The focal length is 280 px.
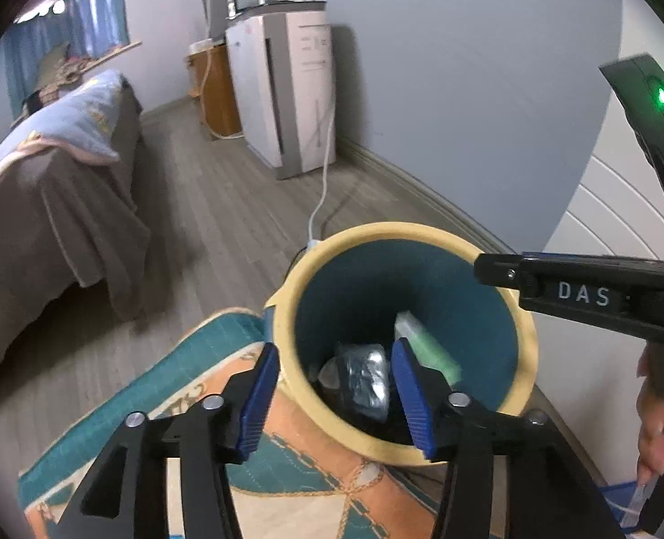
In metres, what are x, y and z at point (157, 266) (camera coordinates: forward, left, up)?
(0.669, 0.488, 0.011)

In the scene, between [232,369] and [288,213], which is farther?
[288,213]

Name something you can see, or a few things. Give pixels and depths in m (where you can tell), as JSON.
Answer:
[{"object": "patterned rug", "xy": [291, 490], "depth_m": 0.166}, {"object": "green box", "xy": [422, 347]}, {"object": "bed", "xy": [52, 216]}, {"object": "foil blister pack", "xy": [366, 378]}, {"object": "yellow-rimmed bin", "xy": [524, 342], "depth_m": 0.219}]

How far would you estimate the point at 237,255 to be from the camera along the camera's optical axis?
0.677m

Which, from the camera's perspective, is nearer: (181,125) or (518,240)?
(518,240)

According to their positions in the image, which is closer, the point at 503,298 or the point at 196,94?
the point at 503,298

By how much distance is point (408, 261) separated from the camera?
339 millimetres

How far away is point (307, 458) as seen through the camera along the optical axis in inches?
7.28

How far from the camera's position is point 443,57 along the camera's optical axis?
44.5 cm

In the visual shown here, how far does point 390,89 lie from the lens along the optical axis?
0.636 m

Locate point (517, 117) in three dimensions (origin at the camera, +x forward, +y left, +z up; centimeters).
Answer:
(38.7, -35.4, 29.8)

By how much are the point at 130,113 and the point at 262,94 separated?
1.154 meters

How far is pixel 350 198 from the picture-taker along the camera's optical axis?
2.674ft

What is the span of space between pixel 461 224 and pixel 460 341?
39.4cm

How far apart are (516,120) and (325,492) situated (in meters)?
0.633

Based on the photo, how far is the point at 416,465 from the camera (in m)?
0.154

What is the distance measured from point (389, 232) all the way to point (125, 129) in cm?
136.5

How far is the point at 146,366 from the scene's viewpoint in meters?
0.479
